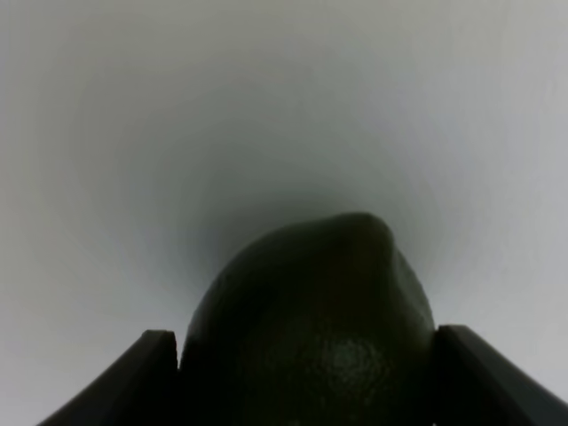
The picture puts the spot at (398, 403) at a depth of 9.4 centimeters.
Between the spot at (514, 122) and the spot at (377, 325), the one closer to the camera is the spot at (377, 325).
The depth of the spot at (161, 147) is 13.3 centimeters.
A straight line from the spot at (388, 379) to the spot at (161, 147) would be 7.6 centimeters long.
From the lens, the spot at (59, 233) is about 14.4 centimeters away.
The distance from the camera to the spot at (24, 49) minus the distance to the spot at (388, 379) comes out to 3.4 centimeters.
